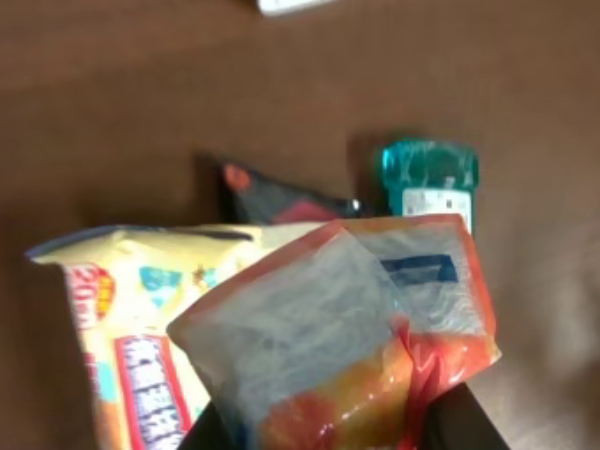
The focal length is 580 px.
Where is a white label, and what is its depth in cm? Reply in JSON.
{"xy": [419, 196], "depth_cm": 43.6}
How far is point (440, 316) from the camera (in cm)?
8.0
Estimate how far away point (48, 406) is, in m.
0.372
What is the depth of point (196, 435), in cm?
6.7
